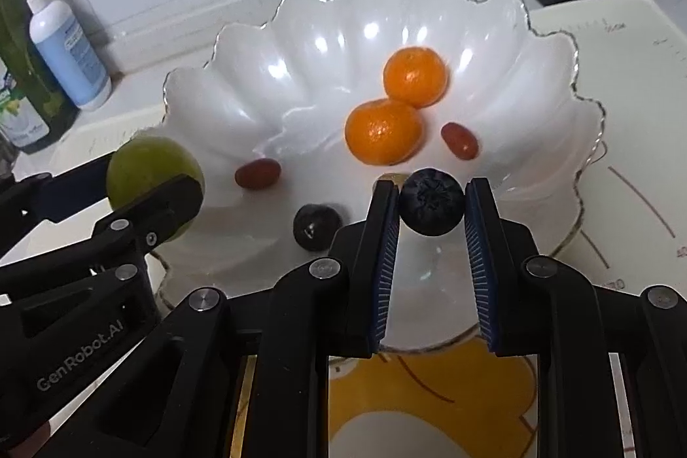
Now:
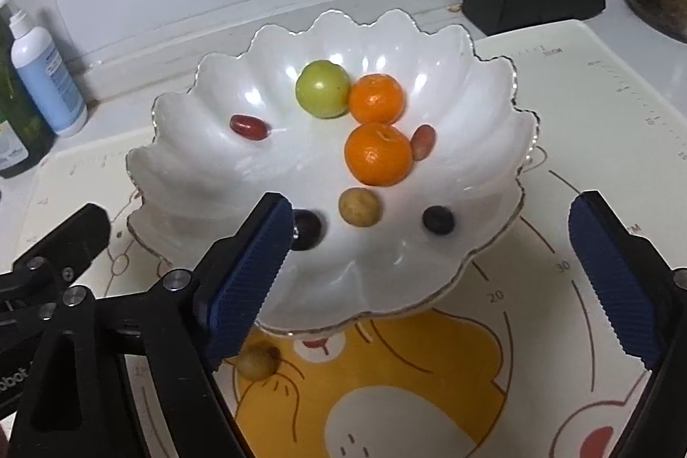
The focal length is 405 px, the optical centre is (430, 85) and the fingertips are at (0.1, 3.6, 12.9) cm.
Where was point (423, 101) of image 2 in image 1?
[469, 80]
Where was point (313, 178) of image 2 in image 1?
[338, 163]
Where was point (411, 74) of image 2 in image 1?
[456, 49]
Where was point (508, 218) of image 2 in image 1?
[561, 238]
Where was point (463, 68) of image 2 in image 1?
[516, 43]
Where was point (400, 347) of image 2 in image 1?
[420, 371]
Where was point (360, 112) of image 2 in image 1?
[394, 90]
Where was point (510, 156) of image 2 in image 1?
[566, 152]
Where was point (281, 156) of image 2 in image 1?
[304, 136]
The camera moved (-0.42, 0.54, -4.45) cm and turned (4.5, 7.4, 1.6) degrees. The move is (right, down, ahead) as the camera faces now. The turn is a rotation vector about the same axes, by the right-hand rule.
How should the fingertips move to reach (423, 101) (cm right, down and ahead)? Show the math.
Same point in image 1: (469, 80)
Lens distortion: small
With the camera's turn undone = (469, 80) rotated by (-4.5, -7.4, -1.6) degrees = (417, 111)
Disparity in y = 111 − 101 = 10 px
Pixels from centre = 111 − 85 = 26 px
Depth = (focal length × move down − pixels from centre × move ahead) / disparity = (405 × 0.54 − 26 × (-4.45)) / 10 = (218.7 − (-115.7)) / 10 = 334.4 / 10 = 33.4 cm
Right of the camera = (x − centre x) × depth / focal length = (423 − 430) × 33.4 / 405 = -0.6 cm
Down from the camera = (y − centre y) × depth / focal length = (101 − 85) × 33.4 / 405 = 1.3 cm
From the fingertips = (right, down, depth) − fingertips = (-0.6, 1.3, 33.4) − (0.1, 3.6, 12.9) = (-0.7, -2.3, 20.5) cm
If I closed now, would that point be between the fingertips? no
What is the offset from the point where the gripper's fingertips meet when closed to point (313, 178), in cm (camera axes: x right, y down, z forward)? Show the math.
Same point in image 1: (338, 163)
Lens distortion: too large to triangulate
Depth by eye ≈ 29.5 cm
Right of the camera ≈ -9.0 cm
Down from the camera ≈ 7.1 cm
From the fingertips = (right, down, depth) − fingertips = (-9.0, 7.1, 29.5) − (0.1, 3.6, 12.9) = (-9.1, 3.5, 16.6) cm
If I closed now, would that point be between the fingertips? no
